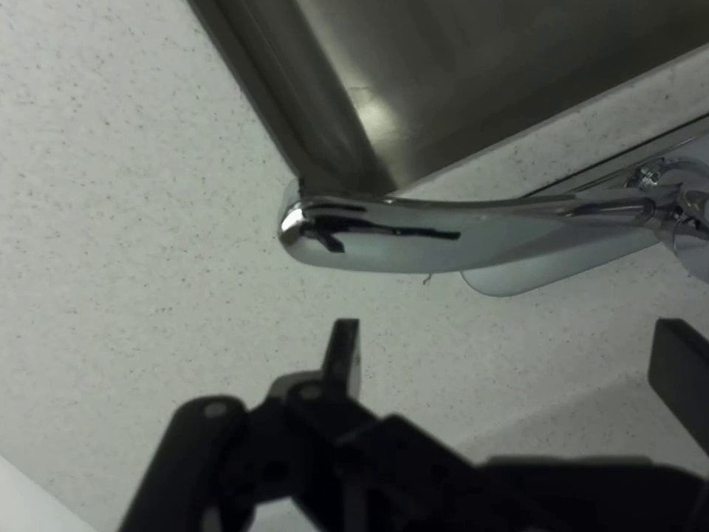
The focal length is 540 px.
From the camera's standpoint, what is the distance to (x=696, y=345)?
13.0 cm

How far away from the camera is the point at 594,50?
32.2cm

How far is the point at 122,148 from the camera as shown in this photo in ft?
0.999

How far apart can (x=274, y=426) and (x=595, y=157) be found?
262 millimetres

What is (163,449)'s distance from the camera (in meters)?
0.101

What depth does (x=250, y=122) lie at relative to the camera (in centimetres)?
29.7

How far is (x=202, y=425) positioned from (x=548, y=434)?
14.43 inches

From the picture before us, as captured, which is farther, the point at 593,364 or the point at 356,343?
the point at 593,364

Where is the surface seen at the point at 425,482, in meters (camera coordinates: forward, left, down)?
(0.082, -0.011, 0.033)

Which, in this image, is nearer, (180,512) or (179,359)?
(180,512)

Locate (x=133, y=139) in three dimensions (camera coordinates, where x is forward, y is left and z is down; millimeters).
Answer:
(302, 118, -68)

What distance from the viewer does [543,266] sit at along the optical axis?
325 mm

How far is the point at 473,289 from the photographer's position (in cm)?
34.7

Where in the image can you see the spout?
(473, 234)

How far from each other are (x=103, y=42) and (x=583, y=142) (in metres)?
0.258

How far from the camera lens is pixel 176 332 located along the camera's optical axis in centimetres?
36.5

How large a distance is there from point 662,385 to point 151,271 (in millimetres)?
289

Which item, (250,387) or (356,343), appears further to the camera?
(250,387)
